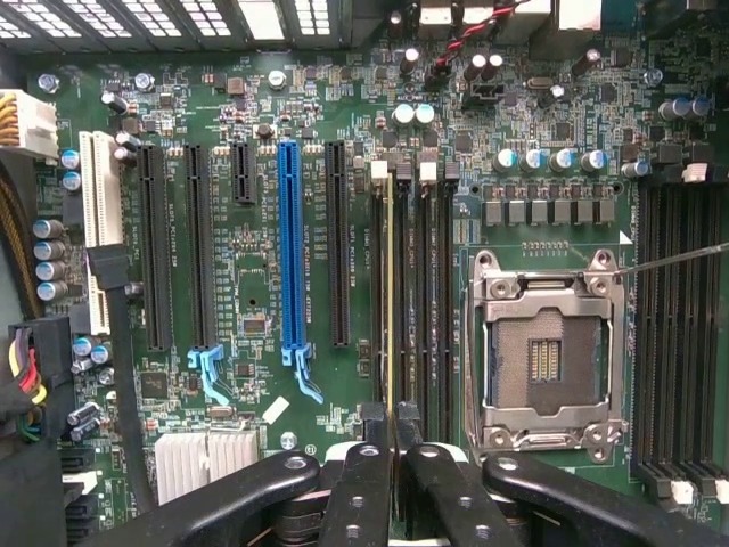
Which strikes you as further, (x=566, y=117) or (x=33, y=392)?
(x=566, y=117)

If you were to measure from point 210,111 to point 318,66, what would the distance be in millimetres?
52

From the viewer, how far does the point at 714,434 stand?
21.6 cm

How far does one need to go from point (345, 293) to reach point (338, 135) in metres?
0.072

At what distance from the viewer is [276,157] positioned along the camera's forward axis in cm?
20.3

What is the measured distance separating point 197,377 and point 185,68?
14.0cm

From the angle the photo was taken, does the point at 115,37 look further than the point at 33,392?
Yes

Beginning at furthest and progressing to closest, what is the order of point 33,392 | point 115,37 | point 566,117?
1. point 566,117
2. point 115,37
3. point 33,392

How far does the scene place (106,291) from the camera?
18.5 cm

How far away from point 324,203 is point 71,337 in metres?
0.131

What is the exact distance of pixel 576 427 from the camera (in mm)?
211

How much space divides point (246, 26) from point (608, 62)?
0.162 meters

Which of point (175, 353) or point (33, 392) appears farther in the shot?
point (175, 353)

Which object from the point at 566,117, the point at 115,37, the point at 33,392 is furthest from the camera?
the point at 566,117

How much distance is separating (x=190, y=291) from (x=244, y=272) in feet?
0.084

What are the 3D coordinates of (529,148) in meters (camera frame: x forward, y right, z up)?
(0.205, 0.076, 0.060)

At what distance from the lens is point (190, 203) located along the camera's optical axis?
0.199 meters

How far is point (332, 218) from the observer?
0.198m

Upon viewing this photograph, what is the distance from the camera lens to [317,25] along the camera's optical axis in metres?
0.179

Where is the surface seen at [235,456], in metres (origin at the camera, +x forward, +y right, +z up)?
(0.205, -0.059, -0.081)

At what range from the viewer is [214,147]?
0.202 meters

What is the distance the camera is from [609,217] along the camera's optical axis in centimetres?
20.2

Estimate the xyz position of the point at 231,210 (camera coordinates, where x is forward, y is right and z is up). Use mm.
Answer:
(204, -60, 31)
